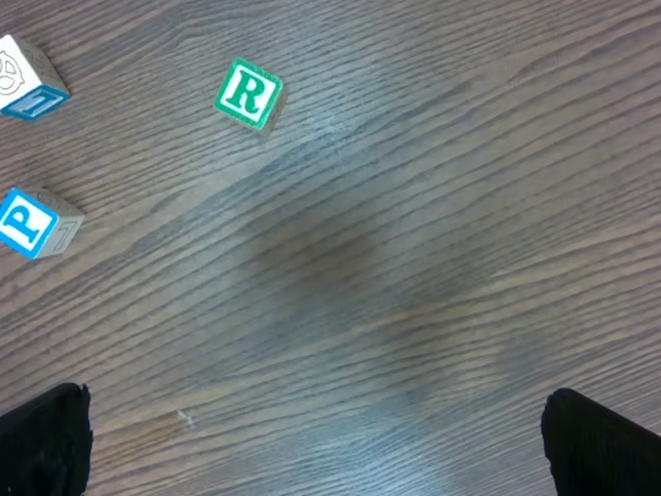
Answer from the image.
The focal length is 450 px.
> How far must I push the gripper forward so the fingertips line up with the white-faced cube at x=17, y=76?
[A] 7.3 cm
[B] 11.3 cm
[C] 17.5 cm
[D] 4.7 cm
[C]
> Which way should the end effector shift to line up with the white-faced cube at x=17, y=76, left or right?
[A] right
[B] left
[B]
